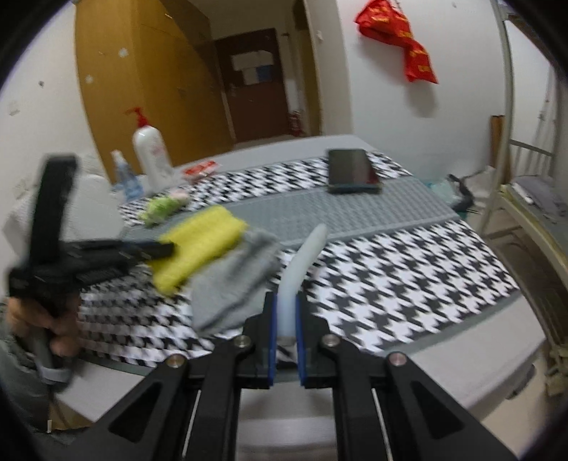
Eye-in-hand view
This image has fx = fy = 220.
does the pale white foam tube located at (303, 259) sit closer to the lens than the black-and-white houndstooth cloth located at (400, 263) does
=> Yes
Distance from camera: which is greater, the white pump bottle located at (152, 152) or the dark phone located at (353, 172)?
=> The white pump bottle
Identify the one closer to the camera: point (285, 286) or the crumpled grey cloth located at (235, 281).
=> Point (285, 286)
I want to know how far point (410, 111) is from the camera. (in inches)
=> 43.3 in
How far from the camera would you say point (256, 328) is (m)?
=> 0.086 m
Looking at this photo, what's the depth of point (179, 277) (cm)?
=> 19.3 cm
